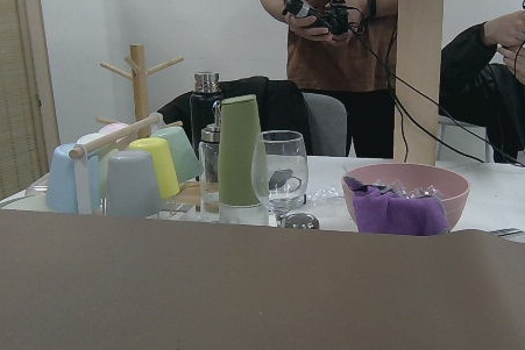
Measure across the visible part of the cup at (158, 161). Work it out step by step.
Actual size ≈ 9.6 cm
Edges: (144, 139), (179, 191)
Apparent size = √((179 − 144)² + (191 − 139)²) = 63 px
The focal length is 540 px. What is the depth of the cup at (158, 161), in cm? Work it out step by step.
Depth = focal length × actual size / apparent size = 540 × 9.6 / 63 = 82.3 cm
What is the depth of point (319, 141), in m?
1.466
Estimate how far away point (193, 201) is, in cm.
100.8
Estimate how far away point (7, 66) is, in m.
1.754
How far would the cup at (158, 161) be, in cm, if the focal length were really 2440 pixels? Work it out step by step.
Depth = focal length × actual size / apparent size = 2440 × 9.6 / 63 = 371.8 cm
